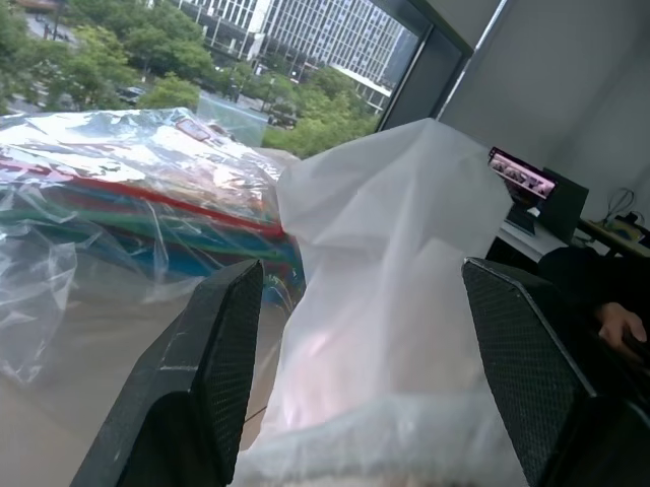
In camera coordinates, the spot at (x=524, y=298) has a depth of 7.5 centimeters.
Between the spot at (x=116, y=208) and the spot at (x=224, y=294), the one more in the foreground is the spot at (x=224, y=294).
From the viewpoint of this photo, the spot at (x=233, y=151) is 43.1 centimeters away.
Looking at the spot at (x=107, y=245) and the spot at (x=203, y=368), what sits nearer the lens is the spot at (x=203, y=368).
